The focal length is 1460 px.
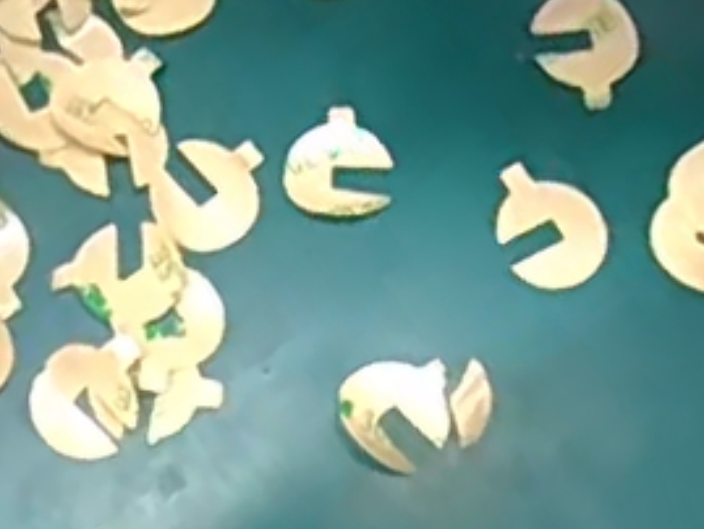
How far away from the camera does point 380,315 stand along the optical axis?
0.235 meters

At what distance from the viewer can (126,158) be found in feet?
0.772

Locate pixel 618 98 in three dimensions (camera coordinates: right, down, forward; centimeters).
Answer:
(4.4, -2.8, 24.9)

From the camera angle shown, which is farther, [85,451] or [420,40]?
[420,40]

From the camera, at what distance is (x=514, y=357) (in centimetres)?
23.5

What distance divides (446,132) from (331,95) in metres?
0.020

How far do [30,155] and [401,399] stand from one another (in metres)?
0.071

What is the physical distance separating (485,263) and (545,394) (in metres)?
0.023

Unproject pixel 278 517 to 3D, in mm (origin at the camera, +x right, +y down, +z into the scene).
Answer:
(-11, 39, 226)

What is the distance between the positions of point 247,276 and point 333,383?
2.2 cm

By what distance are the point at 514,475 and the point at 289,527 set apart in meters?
0.036

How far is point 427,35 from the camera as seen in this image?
0.251m

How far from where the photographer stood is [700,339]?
24.1 centimetres

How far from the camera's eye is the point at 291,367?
0.230 m

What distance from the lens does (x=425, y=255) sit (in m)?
0.239

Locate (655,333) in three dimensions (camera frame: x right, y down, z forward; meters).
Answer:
(0.048, 0.011, 0.240)

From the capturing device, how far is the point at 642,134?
24.8 cm

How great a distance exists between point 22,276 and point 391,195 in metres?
0.061

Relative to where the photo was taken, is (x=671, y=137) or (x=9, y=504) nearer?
(x=9, y=504)

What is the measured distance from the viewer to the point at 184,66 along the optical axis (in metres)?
0.242

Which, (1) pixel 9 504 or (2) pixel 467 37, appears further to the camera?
(2) pixel 467 37
